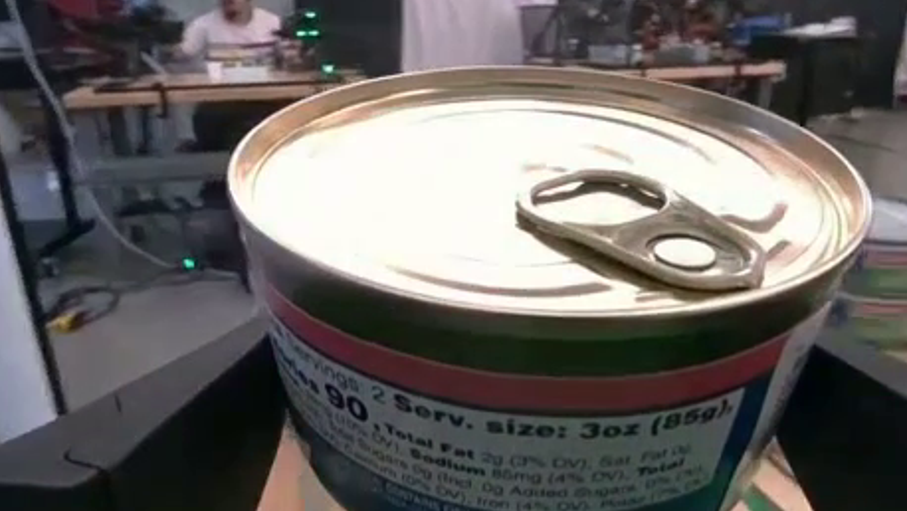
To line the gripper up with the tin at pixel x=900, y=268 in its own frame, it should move 0.216m to the right and 0.076m down.
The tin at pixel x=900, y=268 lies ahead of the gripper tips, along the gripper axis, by 0.215m.
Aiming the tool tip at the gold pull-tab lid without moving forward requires 0.016m to the right and 0.027m up.
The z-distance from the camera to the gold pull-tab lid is 0.080m.
